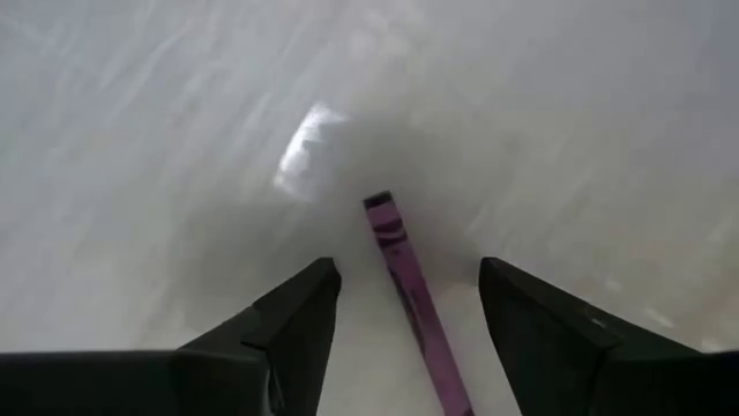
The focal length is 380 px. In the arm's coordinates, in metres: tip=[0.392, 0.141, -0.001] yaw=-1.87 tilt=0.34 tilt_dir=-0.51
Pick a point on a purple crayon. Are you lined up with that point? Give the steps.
Purple crayon: at (404, 272)
Going straight down, the gripper lands at: (407, 276)
Error right in the picture ≈ -0.002 m
Error up in the picture ≈ 0.004 m
Picture right, in the arm's axes = (cos(yaw), sin(yaw)) = (cos(-1.87), sin(-1.87)) = (-0.295, -0.956)
Picture up, in the arm's axes = (-sin(yaw), cos(yaw)) = (0.956, -0.295)
Move = error right * picture right + error up * picture up = -0.002 * (-0.295, -0.956) + 0.004 * (0.956, -0.295) = (0.004, 0.001) m
New position = tip + move = (0.392, 0.141) + (0.004, 0.001) = (0.396, 0.142) m
Distance to move = sqrt(0.004^2 + 0.001^2) = 0.004 m
Lined up (within 0.02 m)? 0.004 < 0.02, so yes
